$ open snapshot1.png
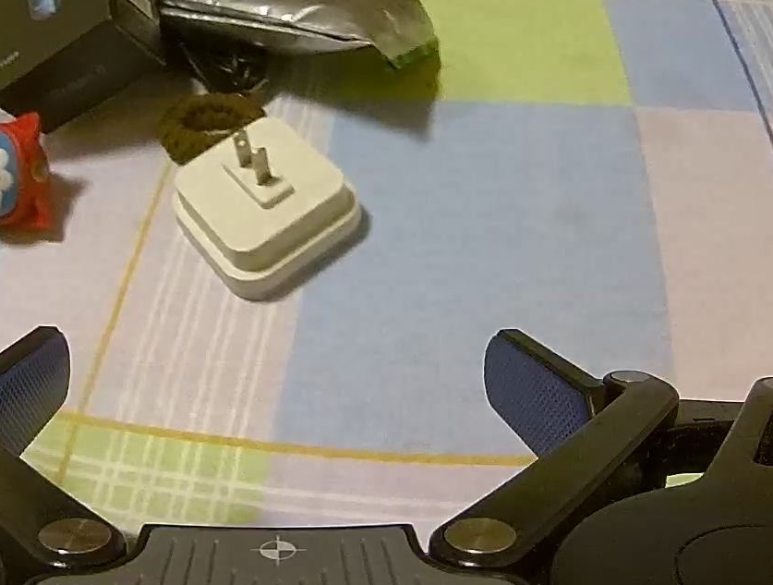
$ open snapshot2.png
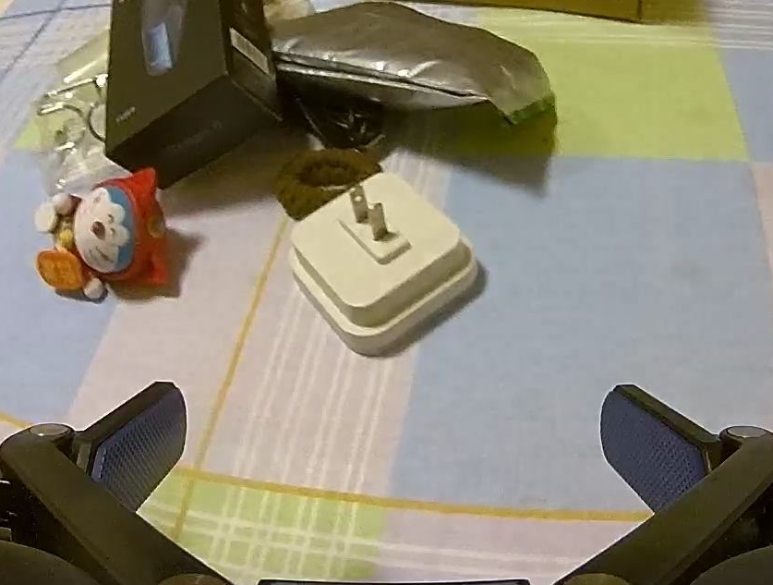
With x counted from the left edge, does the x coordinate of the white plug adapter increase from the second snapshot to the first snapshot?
no
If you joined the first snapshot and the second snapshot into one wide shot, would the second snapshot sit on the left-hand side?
yes
